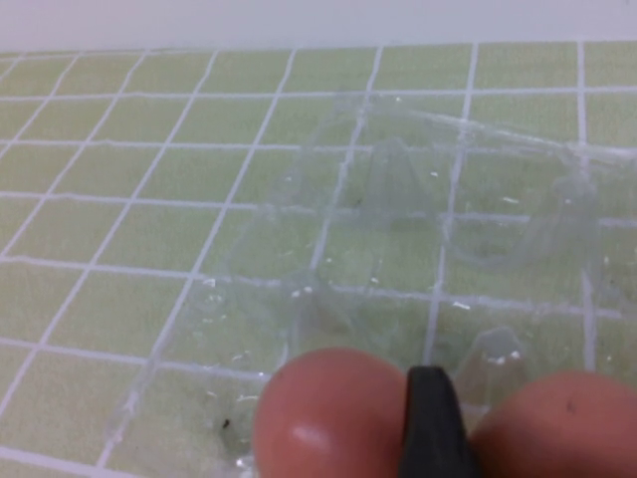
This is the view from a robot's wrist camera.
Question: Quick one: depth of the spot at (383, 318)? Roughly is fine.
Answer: 212 mm

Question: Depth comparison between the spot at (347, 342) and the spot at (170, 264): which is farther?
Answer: the spot at (170, 264)

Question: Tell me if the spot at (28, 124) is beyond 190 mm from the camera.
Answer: yes

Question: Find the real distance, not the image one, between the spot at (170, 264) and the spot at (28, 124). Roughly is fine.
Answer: 149 mm

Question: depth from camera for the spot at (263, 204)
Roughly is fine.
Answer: 262 mm

